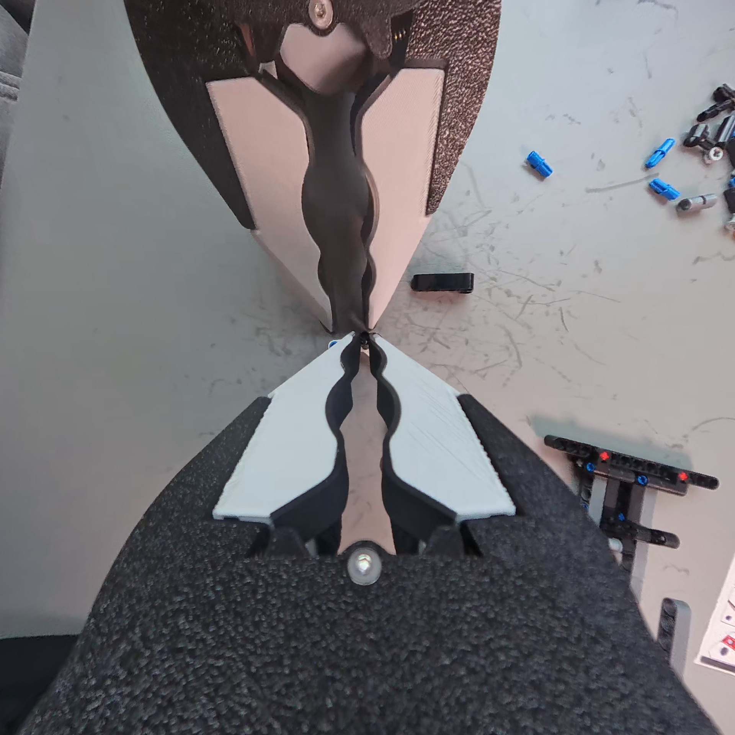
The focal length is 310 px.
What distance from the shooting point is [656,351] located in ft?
0.60

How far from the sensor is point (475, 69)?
8.9 centimetres

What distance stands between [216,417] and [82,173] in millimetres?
139

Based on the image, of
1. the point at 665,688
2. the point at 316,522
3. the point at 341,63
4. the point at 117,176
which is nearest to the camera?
the point at 665,688

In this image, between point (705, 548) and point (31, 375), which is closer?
point (31, 375)

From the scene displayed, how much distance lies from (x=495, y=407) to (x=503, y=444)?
0.11 metres

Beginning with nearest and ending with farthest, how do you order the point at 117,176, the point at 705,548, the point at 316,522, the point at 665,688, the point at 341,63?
the point at 665,688 < the point at 316,522 < the point at 341,63 < the point at 117,176 < the point at 705,548

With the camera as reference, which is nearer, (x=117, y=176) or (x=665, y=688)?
(x=665, y=688)

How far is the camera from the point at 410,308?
171 mm

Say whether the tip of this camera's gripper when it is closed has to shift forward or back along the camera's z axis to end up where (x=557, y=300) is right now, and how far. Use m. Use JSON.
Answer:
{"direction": "forward", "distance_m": 0.024}

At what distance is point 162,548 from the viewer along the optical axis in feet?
0.19

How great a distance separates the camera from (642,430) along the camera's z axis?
7.27 inches

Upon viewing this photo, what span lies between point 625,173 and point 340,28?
0.17 meters

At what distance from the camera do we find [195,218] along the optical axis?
0.16 m

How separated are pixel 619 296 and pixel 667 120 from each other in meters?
0.10

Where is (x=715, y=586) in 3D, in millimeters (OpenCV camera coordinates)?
(218, 137, 193)

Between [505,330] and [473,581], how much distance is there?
15.1cm

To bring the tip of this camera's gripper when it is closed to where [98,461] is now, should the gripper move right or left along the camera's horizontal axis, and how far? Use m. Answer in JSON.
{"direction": "left", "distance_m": 0.143}

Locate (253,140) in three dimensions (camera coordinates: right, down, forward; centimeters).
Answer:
(-3.5, -6.9, 9.4)

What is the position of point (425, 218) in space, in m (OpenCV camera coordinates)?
(0.022, -0.057, 0.118)

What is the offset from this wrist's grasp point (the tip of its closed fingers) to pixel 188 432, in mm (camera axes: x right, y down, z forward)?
(-97, 50, 14)

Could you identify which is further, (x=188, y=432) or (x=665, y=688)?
(x=188, y=432)

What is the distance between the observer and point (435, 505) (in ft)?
0.21

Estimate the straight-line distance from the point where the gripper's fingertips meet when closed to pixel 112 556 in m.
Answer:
0.18

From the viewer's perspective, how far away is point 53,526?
0.16 metres

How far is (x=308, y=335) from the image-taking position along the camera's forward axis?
0.552ft

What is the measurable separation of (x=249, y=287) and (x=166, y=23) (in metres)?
0.10
